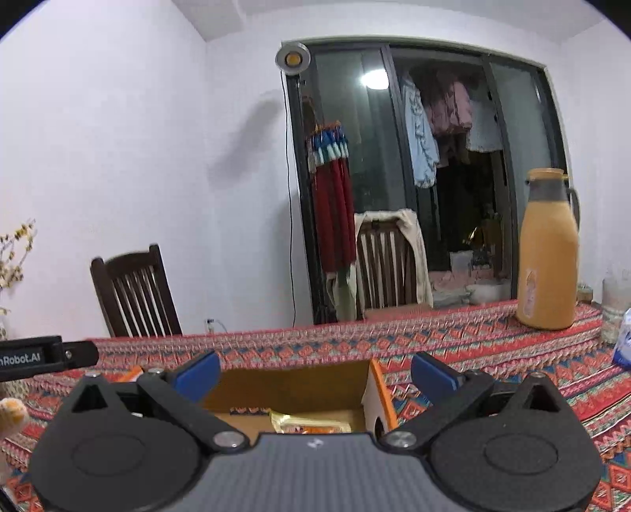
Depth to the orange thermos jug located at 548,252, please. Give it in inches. The depth is 16.3 in.
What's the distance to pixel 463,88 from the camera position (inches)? 78.9 in.
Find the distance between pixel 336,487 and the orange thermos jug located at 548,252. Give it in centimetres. My estimate is 57.3 cm.
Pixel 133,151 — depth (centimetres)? About 96.2 cm.
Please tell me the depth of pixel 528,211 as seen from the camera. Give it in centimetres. Close to 45.7 cm.
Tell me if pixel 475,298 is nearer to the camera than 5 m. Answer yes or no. Yes.
